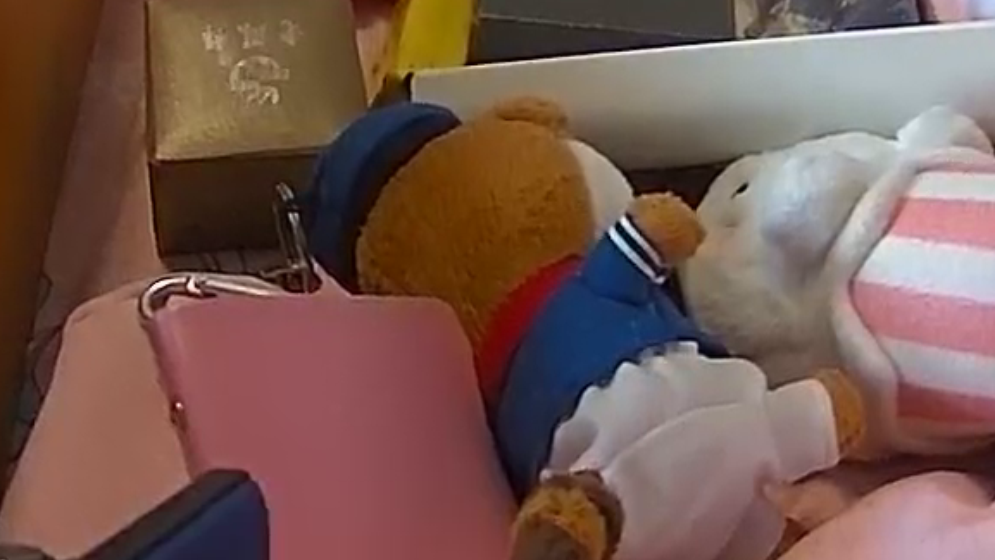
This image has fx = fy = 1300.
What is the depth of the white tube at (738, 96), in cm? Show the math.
Actual size ~ 2.8 cm
Endpoints: (734, 41), (743, 156)
Size in the image = sqrt((743 - 734)**2 + (156 - 41)**2) = 115 px
Depth = focal length * actual size / size in the image = 1300 * 2.8 / 115 = 31.7 cm
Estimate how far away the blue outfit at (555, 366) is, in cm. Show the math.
Actual size ~ 4.2 cm
Endpoints: (492, 410), (670, 288)
Size in the image = sqrt((670 - 492)**2 + (410 - 288)**2) = 216 px
Depth = focal length * actual size / size in the image = 1300 * 4.2 / 216 = 25.3 cm
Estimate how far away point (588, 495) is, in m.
0.221
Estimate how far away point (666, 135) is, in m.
0.313
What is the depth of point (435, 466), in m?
0.229
